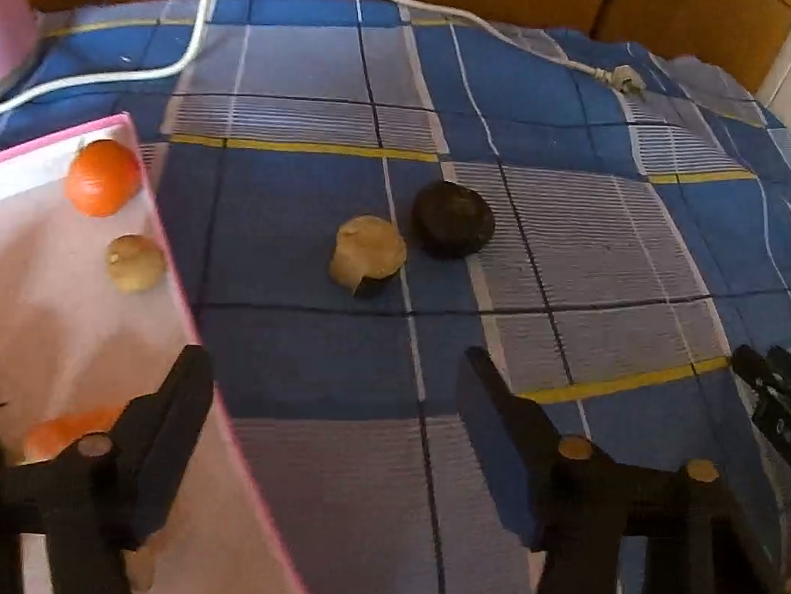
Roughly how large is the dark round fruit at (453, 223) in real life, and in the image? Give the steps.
Physical size: about 3.9 cm
Edge pixels: (453, 182), (453, 257)
Apparent size = 257 - 182 = 75 px
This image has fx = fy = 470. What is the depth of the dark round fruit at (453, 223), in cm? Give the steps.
Depth = focal length * physical size / apparent size = 470 * 3.9 / 75 = 24.4 cm
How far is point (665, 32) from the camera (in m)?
0.434
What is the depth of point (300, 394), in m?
0.180
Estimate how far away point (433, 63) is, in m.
0.345
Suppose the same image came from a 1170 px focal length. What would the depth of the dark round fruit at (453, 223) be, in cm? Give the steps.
Depth = focal length * physical size / apparent size = 1170 * 3.9 / 75 = 60.8 cm
